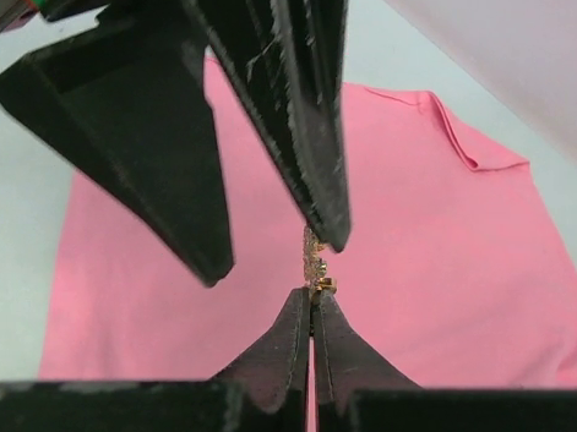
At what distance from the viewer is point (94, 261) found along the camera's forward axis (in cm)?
33.8

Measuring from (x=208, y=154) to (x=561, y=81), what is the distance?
1.809ft

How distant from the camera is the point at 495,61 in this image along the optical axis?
2.025ft

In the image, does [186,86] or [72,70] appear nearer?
[72,70]

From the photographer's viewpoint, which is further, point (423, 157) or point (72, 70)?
point (423, 157)

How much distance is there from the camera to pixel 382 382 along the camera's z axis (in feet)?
0.251

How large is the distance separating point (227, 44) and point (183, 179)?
5.1 centimetres

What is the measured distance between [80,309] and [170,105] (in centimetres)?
21.2

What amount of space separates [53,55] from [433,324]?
12.86 inches

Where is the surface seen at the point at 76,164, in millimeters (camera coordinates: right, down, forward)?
(-59, -14, 137)

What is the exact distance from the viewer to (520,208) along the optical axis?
1.592ft

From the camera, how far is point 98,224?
357 millimetres

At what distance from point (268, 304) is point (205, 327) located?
1.95 inches

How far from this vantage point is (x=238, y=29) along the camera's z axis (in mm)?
105

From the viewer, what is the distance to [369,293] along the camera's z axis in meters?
0.376

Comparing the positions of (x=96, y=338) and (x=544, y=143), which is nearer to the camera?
(x=96, y=338)

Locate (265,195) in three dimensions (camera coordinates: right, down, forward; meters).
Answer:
(-0.020, -0.017, 0.414)

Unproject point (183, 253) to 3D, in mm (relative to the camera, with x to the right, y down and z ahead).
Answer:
(-31, 11, 144)

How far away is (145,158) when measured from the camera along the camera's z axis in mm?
138

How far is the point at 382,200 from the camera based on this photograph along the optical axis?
17.50 inches

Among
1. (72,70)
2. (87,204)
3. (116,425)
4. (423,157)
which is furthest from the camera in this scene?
(423,157)

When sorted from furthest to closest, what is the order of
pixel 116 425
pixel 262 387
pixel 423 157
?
pixel 423 157 → pixel 262 387 → pixel 116 425

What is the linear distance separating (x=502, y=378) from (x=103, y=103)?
1.127 feet
